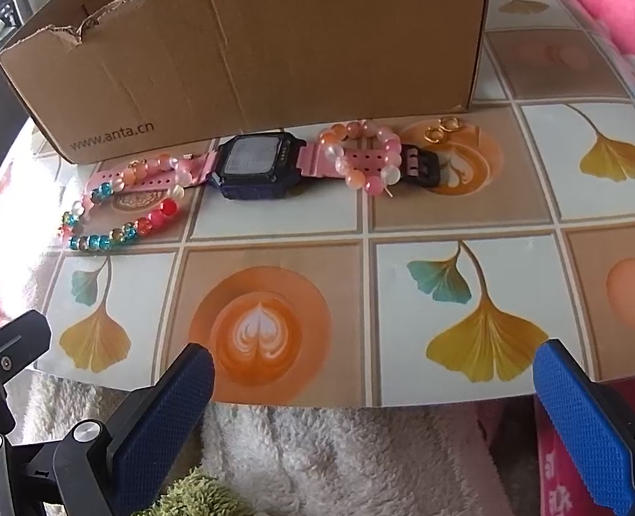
Query: Which is the far one, the tabletop at (494,213) or the spot at (552,293)?
A: the spot at (552,293)
B: the tabletop at (494,213)
Result: B
Query: Which is the far one, the spot at (381,367) or the spot at (141,336)?
A: the spot at (141,336)
B: the spot at (381,367)
Result: A
Query: Find the depth of the spot at (66,49).
A: 25 inches
B: 6 inches
C: 12 inches
D: 3 inches
Result: B
Query: Find the distance between the spot at (206,300) and the camera.
A: 7 inches
B: 5 inches
Result: A
Query: Checking: how far is the spot at (140,340) from my camera right now?
A: 3 inches
B: 7 inches
C: 2 inches
Result: B
Query: Compute the norm of the vector from the tabletop at (494,213) to the spot at (552,293). A rough figure will do.
Result: 2 inches.
Query: Checking: how far is the spot at (554,194) from my camera right now?
A: 1 inch
B: 3 inches
C: 2 inches
D: 7 inches
Result: D
